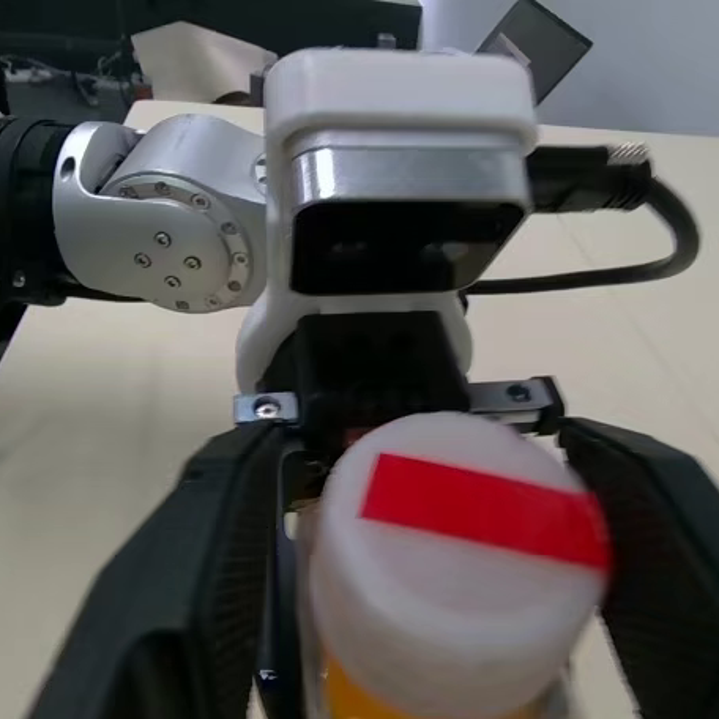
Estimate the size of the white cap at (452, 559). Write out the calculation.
True span ~ 4.0 cm
Endpoints: (378, 697), (518, 438)
Span in pixels = sqrt((518 - 378)**2 + (697 - 438)**2) = 294 px
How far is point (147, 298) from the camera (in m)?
0.23
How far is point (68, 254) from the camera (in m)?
0.22
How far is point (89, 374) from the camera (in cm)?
33.3
